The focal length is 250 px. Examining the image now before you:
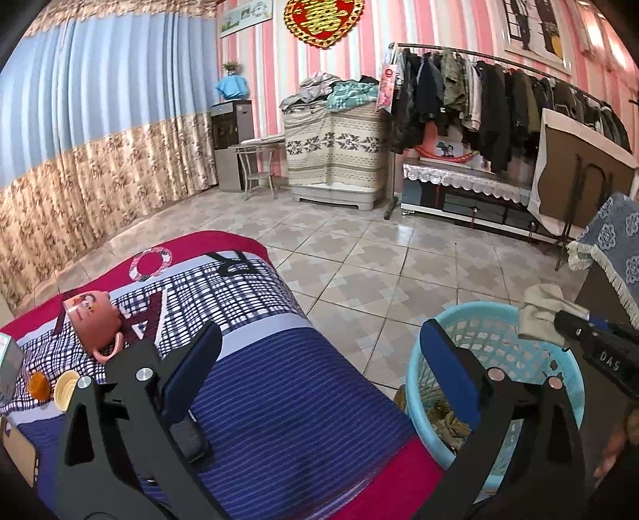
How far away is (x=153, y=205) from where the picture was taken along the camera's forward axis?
2.139 meters

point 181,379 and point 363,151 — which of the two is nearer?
point 181,379

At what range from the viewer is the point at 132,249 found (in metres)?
1.558

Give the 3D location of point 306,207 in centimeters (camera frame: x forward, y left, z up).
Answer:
(203.2, 10.8, 39.5)

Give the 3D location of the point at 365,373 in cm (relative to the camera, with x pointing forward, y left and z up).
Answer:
(72.8, -15.2, -38.8)

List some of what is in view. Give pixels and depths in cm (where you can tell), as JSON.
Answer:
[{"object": "cloth", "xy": [538, 312]}, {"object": "cream cap", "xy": [66, 386]}, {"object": "black phone", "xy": [187, 436], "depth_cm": 13.8}, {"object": "cloth-covered table", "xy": [279, 400], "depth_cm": 18.9}, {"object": "orange cap", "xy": [38, 386]}, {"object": "pink cup", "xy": [93, 320]}]

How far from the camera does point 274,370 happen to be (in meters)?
0.215

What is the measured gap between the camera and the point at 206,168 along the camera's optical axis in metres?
2.562

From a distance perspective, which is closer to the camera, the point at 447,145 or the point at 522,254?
the point at 522,254

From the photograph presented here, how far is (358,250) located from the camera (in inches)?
55.56

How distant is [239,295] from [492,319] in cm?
34.8

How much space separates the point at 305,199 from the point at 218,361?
1980mm

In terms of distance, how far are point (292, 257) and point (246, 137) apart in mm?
1779

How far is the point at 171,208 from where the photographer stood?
2.302 meters

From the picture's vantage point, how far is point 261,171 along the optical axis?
8.189ft

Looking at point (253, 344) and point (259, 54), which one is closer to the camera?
point (253, 344)

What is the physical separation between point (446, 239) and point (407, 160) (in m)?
0.699

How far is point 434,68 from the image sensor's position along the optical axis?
3.772 ft
